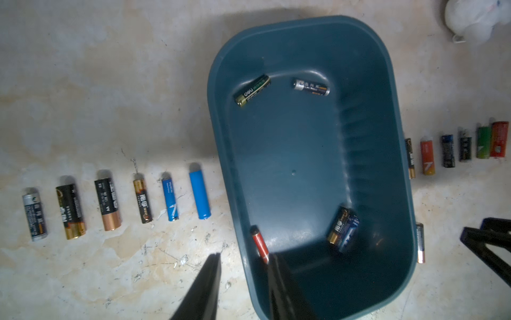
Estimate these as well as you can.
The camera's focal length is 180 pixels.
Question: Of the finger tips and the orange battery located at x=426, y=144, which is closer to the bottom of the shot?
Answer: The finger tips are closer to the bottom edge than the orange battery located at x=426, y=144.

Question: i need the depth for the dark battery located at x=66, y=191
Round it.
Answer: About 17 centimetres from the camera.

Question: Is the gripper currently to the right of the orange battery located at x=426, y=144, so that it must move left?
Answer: nope

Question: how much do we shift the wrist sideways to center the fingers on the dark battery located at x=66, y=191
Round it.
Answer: 17 centimetres left or so.

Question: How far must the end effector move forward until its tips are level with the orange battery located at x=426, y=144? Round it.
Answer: The orange battery located at x=426, y=144: 16 centimetres.

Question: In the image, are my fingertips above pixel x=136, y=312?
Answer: Yep.

